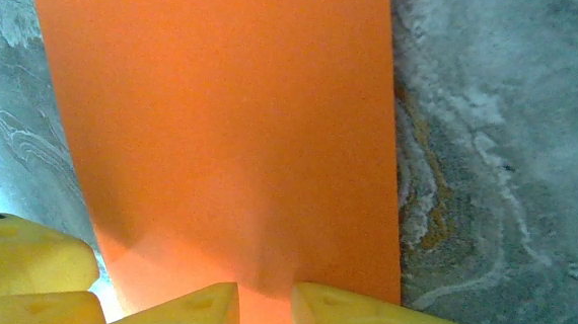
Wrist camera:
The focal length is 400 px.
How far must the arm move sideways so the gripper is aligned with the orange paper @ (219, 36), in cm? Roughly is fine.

left by 1

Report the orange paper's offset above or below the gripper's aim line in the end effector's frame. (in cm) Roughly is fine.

up by 6

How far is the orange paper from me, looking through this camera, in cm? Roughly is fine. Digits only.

8

